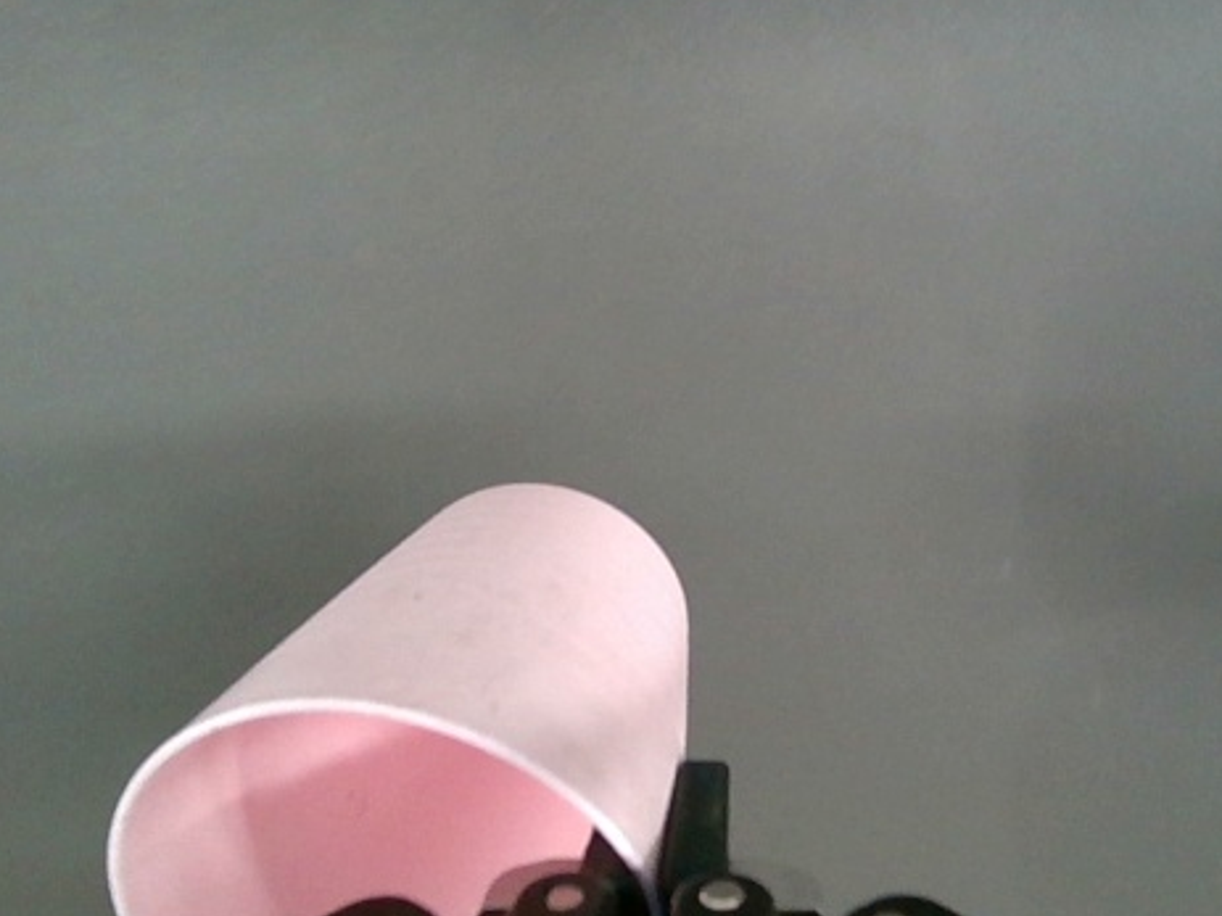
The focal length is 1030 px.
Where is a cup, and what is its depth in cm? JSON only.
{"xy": [471, 658], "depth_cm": 12.3}
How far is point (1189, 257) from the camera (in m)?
0.43
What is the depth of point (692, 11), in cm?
38.5
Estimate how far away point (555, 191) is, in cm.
39.8
